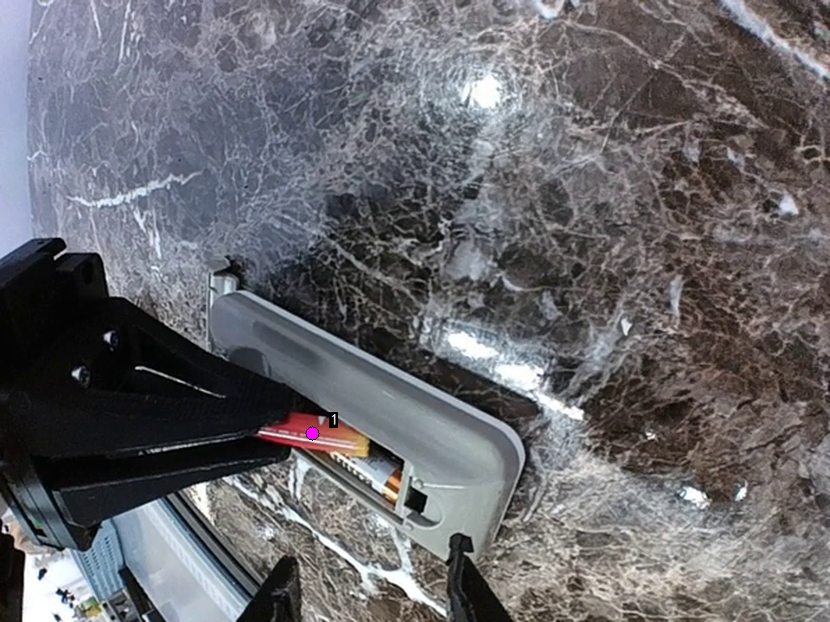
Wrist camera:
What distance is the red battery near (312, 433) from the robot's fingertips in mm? Roughly 52 mm.
